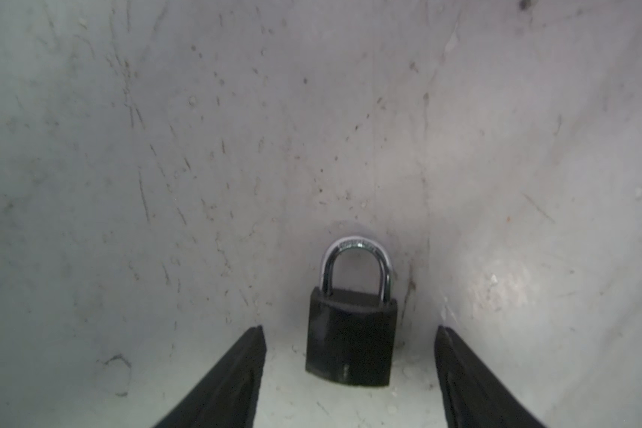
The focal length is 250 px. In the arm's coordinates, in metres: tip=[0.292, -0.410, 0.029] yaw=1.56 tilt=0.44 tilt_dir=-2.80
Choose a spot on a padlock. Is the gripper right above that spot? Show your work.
Padlock: at (353, 319)
Going straight down, the gripper lands at: (351, 346)
Offset right in the picture: about 0.002 m
Offset up in the picture: about 0.012 m
Picture right, in the arm's axes = (cos(yaw), sin(yaw)) = (cos(1.56), sin(1.56)) = (0.011, 1.000)
Picture up, in the arm's axes = (-sin(yaw), cos(yaw)) = (-1.000, 0.011)
Move = offset right * picture right + offset up * picture up = 0.002 * (0.011, 1.000) + 0.012 * (-1.000, 0.011) = (-0.012, 0.002) m
Target = tip + move = (0.292, -0.410) + (-0.012, 0.002) = (0.280, -0.408) m
Distance to move = sqrt((-0.012)^2 + 0.002^2) = 0.012 m
Lined up (within 0.02 m)? 0.012 < 0.02, so yes
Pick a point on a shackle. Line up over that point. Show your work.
Shackle: at (348, 243)
Going straight down, the gripper lands at: (351, 346)
Offset right in the picture: about -0.001 m
Offset up in the picture: about 0.035 m
Picture right, in the arm's axes = (cos(yaw), sin(yaw)) = (cos(1.56), sin(1.56)) = (0.011, 1.000)
Picture up, in the arm's axes = (-sin(yaw), cos(yaw)) = (-1.000, 0.011)
Move = offset right * picture right + offset up * picture up = -0.001 * (0.011, 1.000) + 0.035 * (-1.000, 0.011) = (-0.035, -0.001) m
Target = tip + move = (0.292, -0.410) + (-0.035, -0.001) = (0.257, -0.411) m
Distance to move = sqrt((-0.035)^2 + (-0.001)^2) = 0.035 m
Lined up before the move (within 0.02 m)? 0.035 >= 0.02, so no
